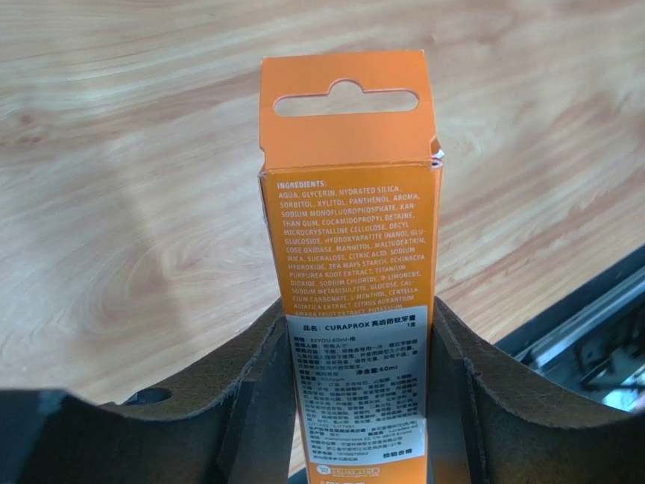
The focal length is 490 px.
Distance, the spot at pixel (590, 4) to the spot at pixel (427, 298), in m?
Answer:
approximately 0.462m
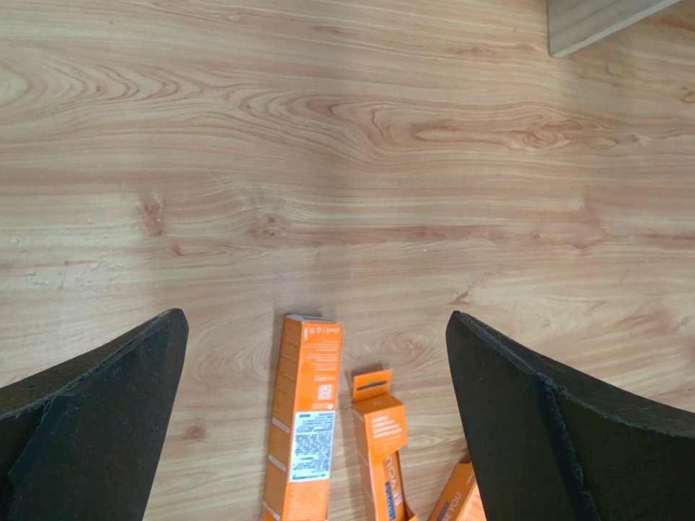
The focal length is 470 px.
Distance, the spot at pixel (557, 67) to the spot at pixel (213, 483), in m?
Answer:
approximately 0.516m
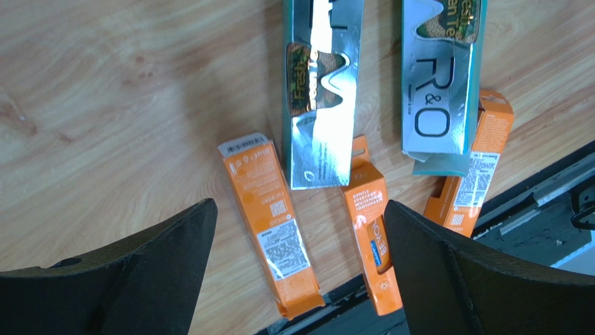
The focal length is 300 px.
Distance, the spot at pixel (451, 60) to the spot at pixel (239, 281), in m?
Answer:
approximately 0.263m
